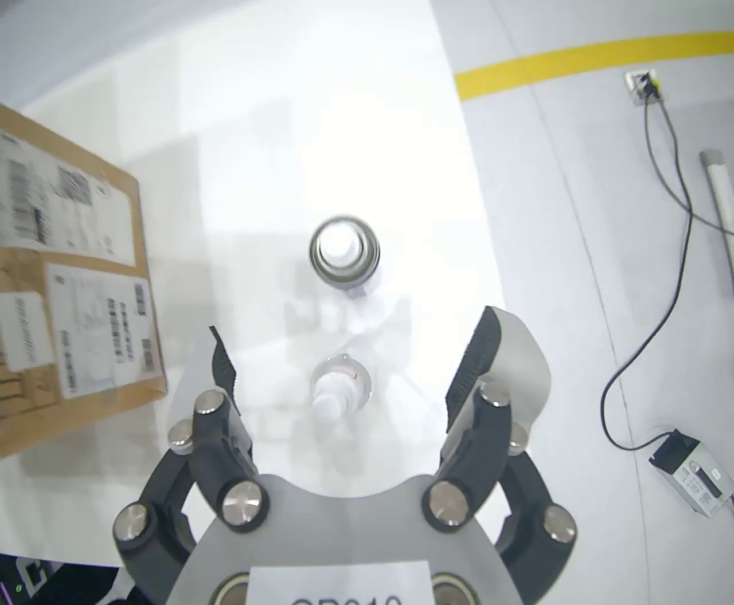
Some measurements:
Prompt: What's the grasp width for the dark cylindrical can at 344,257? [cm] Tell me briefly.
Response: The dark cylindrical can at 344,257 is roughly 4.4cm across.

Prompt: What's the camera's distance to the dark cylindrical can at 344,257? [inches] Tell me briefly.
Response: The dark cylindrical can at 344,257 lies at roughly 6.3in from the camera.

